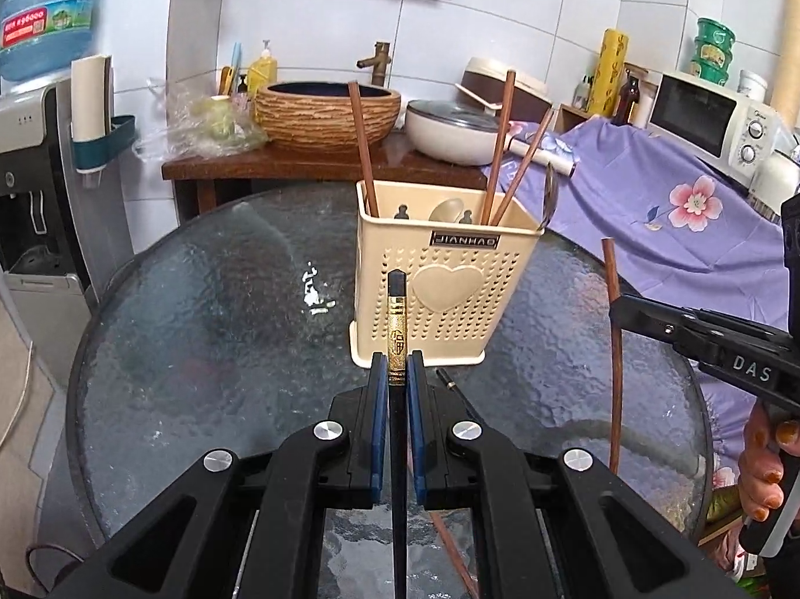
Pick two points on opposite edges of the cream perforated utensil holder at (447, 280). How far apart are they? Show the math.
Physical size ≈ 16.9 cm
Edges: (442, 365), (449, 187)
Size in the image = √((449 - 442)² + (365 - 187)²) = 178 px
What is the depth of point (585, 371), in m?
0.358
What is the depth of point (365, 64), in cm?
93.7
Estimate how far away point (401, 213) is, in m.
0.307
